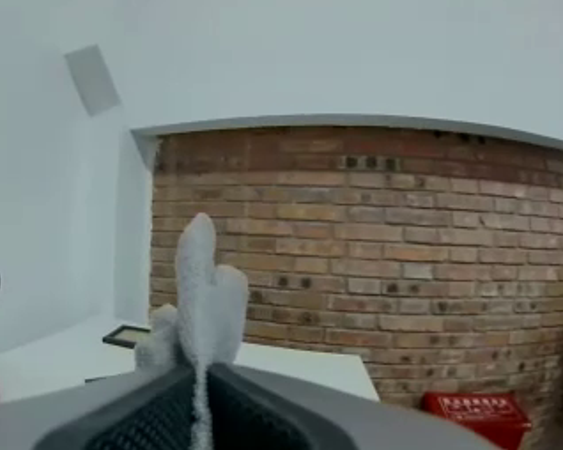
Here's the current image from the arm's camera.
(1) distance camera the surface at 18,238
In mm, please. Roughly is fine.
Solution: 485
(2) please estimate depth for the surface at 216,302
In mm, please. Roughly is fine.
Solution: 117
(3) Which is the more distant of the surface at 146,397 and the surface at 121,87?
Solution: surface at 121,87
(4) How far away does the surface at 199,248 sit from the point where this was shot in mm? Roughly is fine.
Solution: 122
